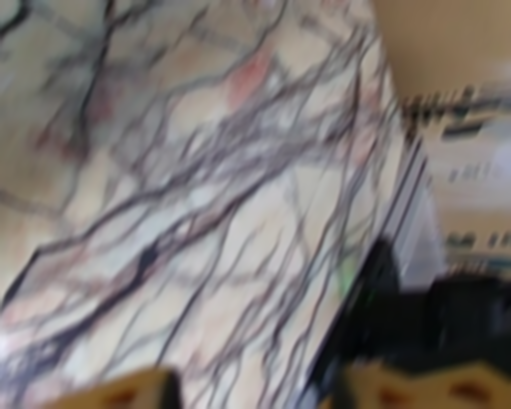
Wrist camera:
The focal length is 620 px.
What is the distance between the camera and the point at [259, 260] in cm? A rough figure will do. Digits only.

39

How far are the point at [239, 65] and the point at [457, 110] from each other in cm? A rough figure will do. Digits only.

43

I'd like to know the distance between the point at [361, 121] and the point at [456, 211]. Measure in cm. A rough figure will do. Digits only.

30

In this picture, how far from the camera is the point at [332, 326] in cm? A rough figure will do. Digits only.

49

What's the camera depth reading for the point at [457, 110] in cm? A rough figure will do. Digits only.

73

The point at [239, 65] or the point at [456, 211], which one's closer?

point at [239, 65]

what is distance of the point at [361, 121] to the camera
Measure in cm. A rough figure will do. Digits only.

58

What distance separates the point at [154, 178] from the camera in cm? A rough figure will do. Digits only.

31

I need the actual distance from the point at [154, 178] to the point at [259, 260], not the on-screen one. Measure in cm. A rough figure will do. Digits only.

11

